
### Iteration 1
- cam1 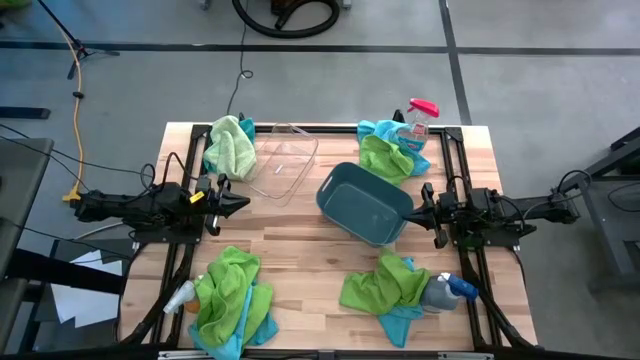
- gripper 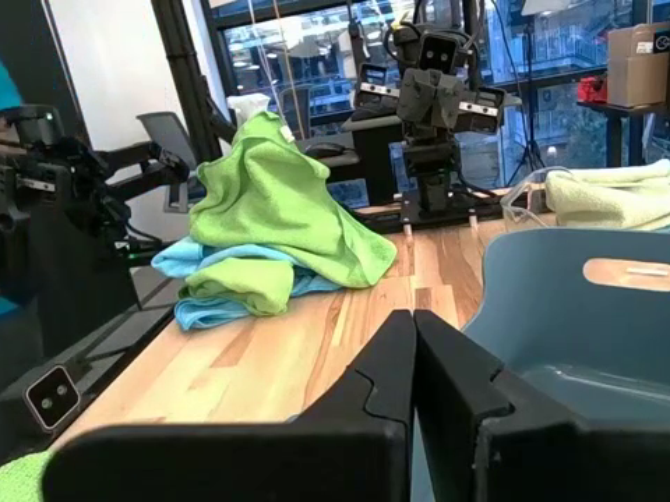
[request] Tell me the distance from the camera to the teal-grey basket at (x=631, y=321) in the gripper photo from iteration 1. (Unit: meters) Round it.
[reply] 0.31 meters
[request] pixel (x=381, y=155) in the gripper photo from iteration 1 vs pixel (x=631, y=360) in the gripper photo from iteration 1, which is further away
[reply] pixel (x=381, y=155) in the gripper photo from iteration 1

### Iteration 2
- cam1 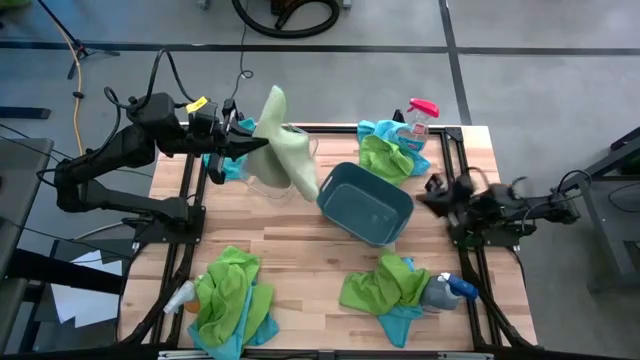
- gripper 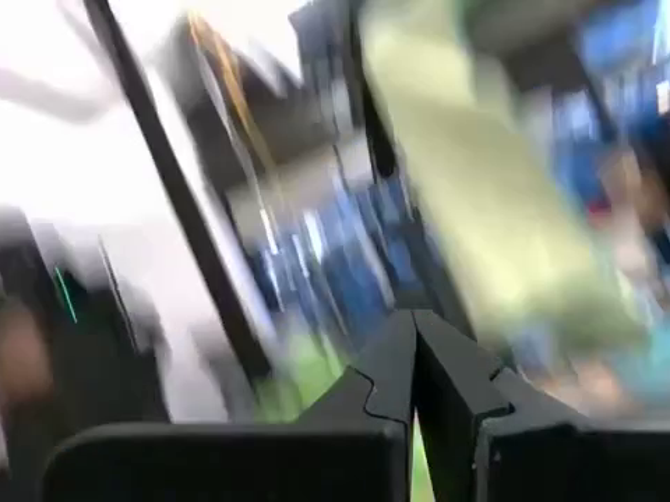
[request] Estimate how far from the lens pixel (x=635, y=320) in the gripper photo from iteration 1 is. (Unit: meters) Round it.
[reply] 0.31 meters
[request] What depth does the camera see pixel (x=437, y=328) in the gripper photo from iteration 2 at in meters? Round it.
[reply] 0.09 meters
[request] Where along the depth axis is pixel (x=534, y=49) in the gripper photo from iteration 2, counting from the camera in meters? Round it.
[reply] 2.44 meters
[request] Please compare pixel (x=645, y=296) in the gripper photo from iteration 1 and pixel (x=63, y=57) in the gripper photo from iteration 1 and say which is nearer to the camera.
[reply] pixel (x=645, y=296) in the gripper photo from iteration 1
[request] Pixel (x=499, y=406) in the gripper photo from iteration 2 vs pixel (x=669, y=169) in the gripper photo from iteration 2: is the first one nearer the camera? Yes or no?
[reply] yes
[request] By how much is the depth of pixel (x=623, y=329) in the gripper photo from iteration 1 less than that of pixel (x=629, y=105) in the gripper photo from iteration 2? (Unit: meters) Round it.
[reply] 1.98 meters
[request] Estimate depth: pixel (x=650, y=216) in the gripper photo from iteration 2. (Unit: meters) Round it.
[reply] 2.30 meters
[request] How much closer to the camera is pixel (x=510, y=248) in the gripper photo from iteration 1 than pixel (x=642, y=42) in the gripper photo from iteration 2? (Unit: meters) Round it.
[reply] 1.91 meters
